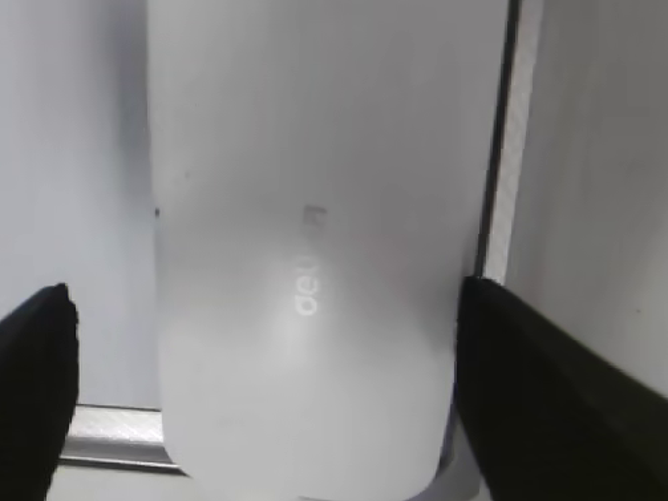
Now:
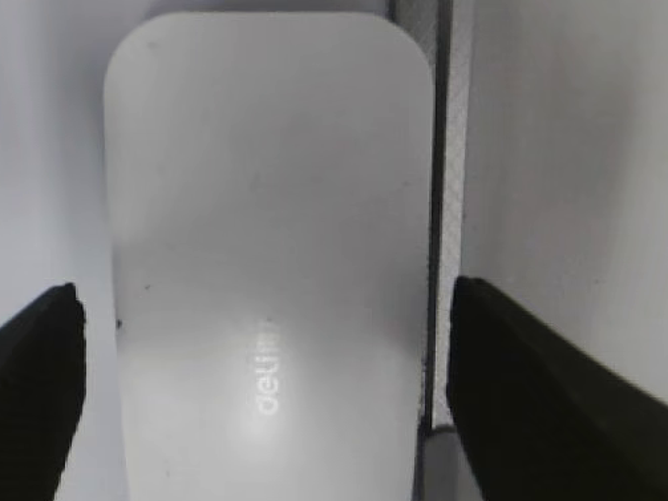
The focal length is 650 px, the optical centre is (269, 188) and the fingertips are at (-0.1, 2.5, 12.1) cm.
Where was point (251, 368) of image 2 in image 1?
[291, 267]
